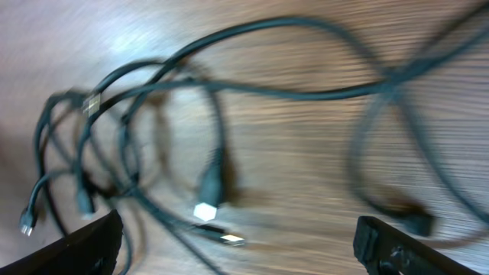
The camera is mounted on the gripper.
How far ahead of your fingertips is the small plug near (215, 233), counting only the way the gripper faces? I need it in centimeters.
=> 8.7 cm.
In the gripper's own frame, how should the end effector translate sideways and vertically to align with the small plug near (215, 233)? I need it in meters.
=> Left 0.024 m, down 0.092 m.
